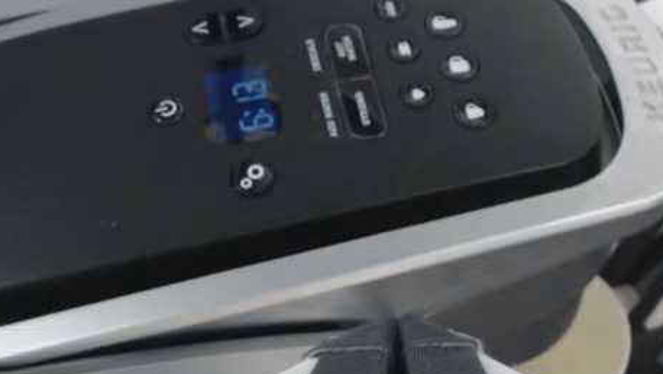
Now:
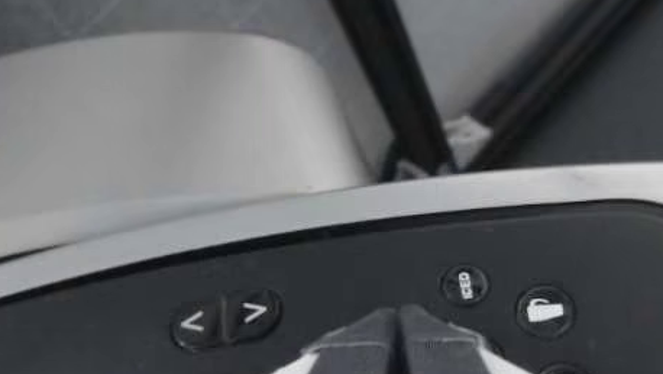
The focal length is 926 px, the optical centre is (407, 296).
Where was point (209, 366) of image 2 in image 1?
[214, 54]
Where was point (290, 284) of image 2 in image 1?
[270, 9]
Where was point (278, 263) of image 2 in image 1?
out of view
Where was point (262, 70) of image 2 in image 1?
out of view
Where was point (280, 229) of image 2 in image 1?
out of view
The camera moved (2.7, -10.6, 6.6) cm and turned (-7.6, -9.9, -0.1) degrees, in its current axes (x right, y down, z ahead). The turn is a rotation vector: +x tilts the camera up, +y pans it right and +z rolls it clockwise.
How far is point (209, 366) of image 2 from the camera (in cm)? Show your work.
Same point in image 1: (214, 54)
Lens distortion: small
Corrected for the turn = (214, 54) rotated by (7.6, 9.9, 0.1) degrees = (373, -76)
Shift in y = -76 - 366 = -442 px
Pixels from centre = -76 - 296 = -372 px
Depth = (focal length * move down - pixels from centre * move ahead) / shift = (926 * (-10.6) - (-372) * 6.6) / (-442) = (-9815.6 - (-2455.2)) / (-442) = -7360.4 / (-442) = 16.7 cm
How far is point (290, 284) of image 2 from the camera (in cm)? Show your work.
Same point in image 1: (270, 9)
Lens distortion: small
Corrected for the turn = (270, 9) rotated by (7.6, 9.9, 0.1) degrees = (429, -129)
Shift in y = -129 - 284 = -413 px
Pixels from centre = -129 - 296 = -425 px
Depth = (focal length * move down - pixels from centre * move ahead) / shift = (926 * (-10.6) - (-425) * 6.6) / (-413) = (-9815.6 - (-2805)) / (-413) = -7010.6 / (-413) = 17.0 cm
